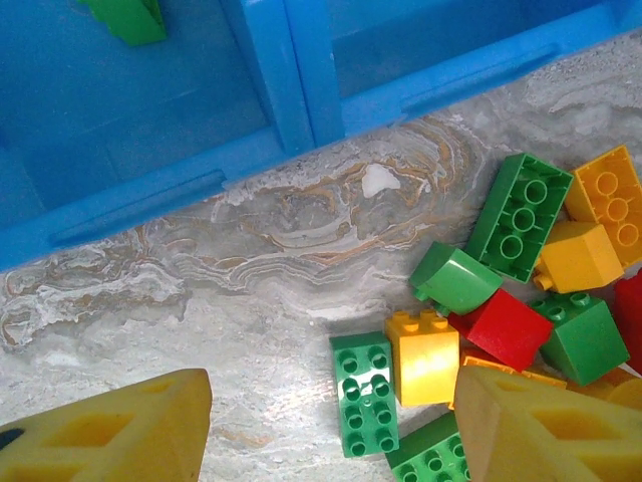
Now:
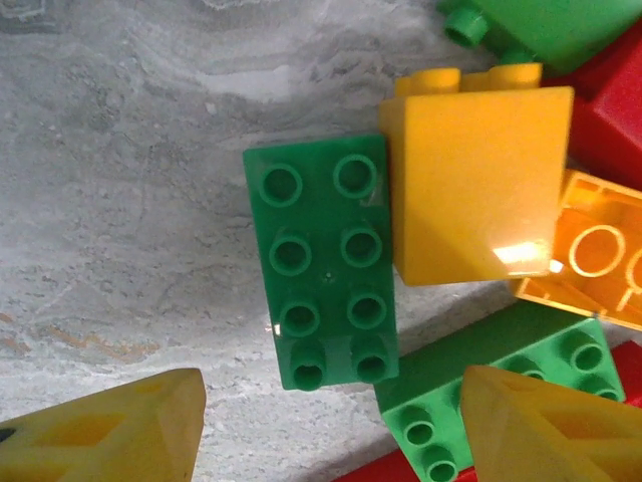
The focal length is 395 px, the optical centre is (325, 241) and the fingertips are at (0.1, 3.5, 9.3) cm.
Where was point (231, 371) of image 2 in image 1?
[310, 450]
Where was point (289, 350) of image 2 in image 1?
[349, 437]
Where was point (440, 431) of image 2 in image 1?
[421, 477]
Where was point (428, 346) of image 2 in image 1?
[413, 433]
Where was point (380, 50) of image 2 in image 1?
[385, 298]
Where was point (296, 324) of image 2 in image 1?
[354, 425]
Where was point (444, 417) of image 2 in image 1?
[422, 470]
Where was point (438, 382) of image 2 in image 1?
[418, 451]
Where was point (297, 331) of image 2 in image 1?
[354, 428]
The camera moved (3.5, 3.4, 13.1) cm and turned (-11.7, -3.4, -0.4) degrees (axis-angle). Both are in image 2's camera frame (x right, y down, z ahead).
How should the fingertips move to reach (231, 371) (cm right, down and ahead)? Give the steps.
In image 1: (310, 450)
Lens distortion: small
Corrected for the turn = (310, 450) rotated by (11.7, 3.4, 0.4) degrees = (333, 356)
Parallax in x = 333 - 231 = 102 px
Pixels from centre = 333 - 325 = 8 px
Depth = (focal length * move right - pixels from centre * move ahead) / parallax = (395 * 3.5 - 8 * 13.1) / 102 = (1382.5 - 104.8) / 102 = 1277.7 / 102 = 12.5 cm
Right of the camera = (x - centre x) * depth / focal length = (231 - 325) * 12.5 / 395 = -3.0 cm
Down from the camera = (y - centre y) * depth / focal length = (371 - 241) * 12.5 / 395 = 4.1 cm
Offset = (right, down, depth) - fingertips = (-3.0, 4.1, 12.5) - (0.1, 3.5, 9.3) = (-3.1, 0.6, 3.2) cm
Between the fingers? no
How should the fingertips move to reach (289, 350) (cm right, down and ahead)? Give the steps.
In image 1: (349, 437)
Lens distortion: small
Corrected for the turn = (349, 437) rotated by (11.7, 3.4, 0.4) degrees = (369, 345)
Parallax in x = 369 - 289 = 80 px
Pixels from centre = 369 - 325 = 44 px
Depth = (focal length * move right - pixels from centre * move ahead) / parallax = (395 * 3.5 - 44 * 13.1) / 80 = (1382.5 - 576.4) / 80 = 806.1 / 80 = 10.1 cm
Right of the camera = (x - centre x) * depth / focal length = (289 - 325) * 10.1 / 395 = -0.9 cm
Down from the camera = (y - centre y) * depth / focal length = (350 - 241) * 10.1 / 395 = 2.8 cm
Offset = (right, down, depth) - fingertips = (-0.9, 2.8, 10.1) - (0.1, 3.5, 9.3) = (-1.0, -0.7, 0.8) cm
Between the fingers? maybe
